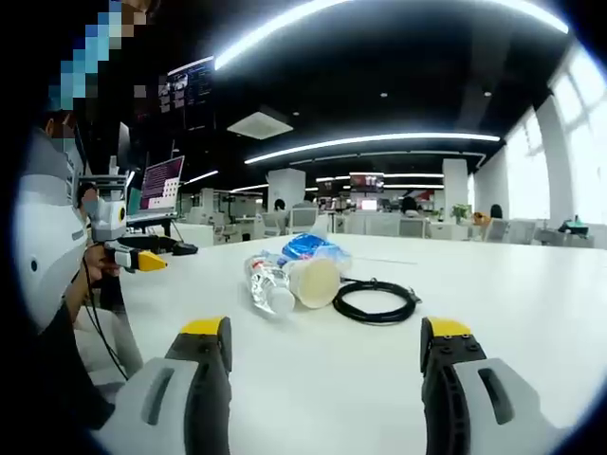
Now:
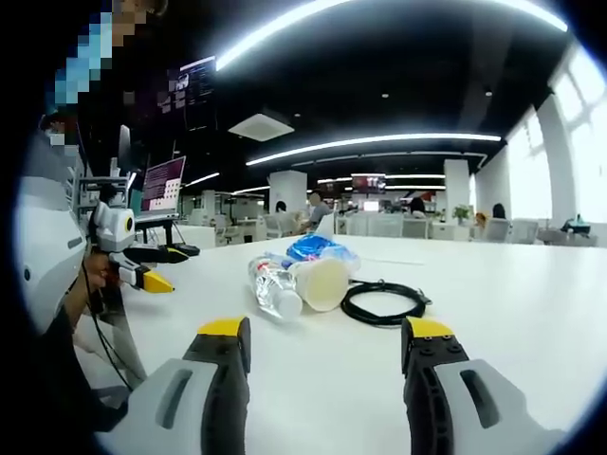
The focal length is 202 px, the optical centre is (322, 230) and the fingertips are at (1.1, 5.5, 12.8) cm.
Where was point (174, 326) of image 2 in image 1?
[172, 321]
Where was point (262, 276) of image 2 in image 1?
[257, 274]
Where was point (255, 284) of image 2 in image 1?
[250, 282]
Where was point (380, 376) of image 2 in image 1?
[368, 372]
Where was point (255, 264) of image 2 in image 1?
[250, 263]
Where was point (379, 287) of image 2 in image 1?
[372, 286]
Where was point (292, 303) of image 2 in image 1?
[285, 301]
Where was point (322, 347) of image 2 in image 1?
[313, 342]
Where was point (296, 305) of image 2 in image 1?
[288, 302]
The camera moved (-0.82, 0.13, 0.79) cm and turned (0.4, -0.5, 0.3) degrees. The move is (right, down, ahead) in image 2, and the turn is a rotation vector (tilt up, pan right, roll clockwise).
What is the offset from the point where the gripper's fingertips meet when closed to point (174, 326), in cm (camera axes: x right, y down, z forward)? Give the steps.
Same point in image 1: (172, 321)
Lens distortion: too large to triangulate
Estimated depth ≈ 18.1 cm
Right of the camera ≈ -18.6 cm
Down from the camera ≈ 12.1 cm
Offset = (right, down, depth) − fingertips = (-18.6, 12.1, 18.1) − (1.1, 5.5, 12.8) = (-19.7, 6.6, 5.3) cm
Would closing now pinch that exact spot? no
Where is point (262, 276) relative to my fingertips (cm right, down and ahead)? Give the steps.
Same point in image 1: (257, 274)
Lens distortion: small
Without the rotation = (257, 274) rotated by (-0.4, 0.5, -0.3) degrees = (259, 276)
Shift in x = 259 − 262 = -3 px, too small to triangulate
Estimated depth ≈ 27.9 cm
Right of the camera ≈ -8.7 cm
Down from the camera ≈ 6.6 cm
Offset = (right, down, depth) − fingertips = (-8.7, 6.6, 27.9) − (1.1, 5.5, 12.8) = (-9.8, 1.1, 15.1) cm
Would closing now pinch that exact spot? no
